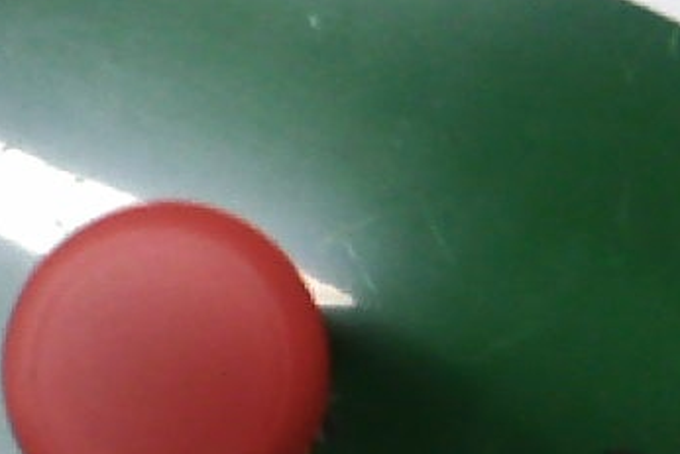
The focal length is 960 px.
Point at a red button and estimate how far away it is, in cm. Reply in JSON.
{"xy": [166, 356], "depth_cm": 10.8}
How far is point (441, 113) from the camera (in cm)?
18.2
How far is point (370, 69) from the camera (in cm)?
18.3
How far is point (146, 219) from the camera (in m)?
0.11
